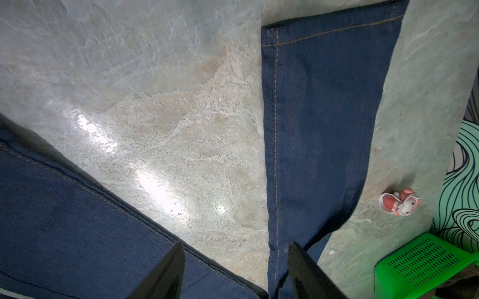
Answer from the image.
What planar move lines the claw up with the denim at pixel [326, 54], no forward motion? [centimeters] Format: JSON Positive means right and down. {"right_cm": 10.0, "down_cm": -9.6}
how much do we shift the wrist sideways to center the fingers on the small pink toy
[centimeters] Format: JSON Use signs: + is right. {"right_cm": 31.3}
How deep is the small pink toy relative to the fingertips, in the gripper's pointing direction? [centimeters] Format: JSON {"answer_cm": 17.8}
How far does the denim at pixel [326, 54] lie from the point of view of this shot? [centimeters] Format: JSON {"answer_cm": 18.0}
